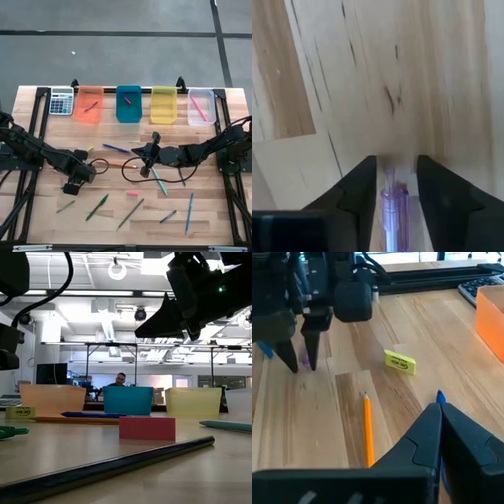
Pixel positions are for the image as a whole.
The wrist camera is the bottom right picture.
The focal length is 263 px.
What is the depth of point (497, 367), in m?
0.362
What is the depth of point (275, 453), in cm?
24.3
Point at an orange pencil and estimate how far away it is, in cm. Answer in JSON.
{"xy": [369, 428], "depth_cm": 26.5}
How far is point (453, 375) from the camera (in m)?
0.344
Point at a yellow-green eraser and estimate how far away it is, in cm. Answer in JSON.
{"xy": [400, 362], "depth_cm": 34.0}
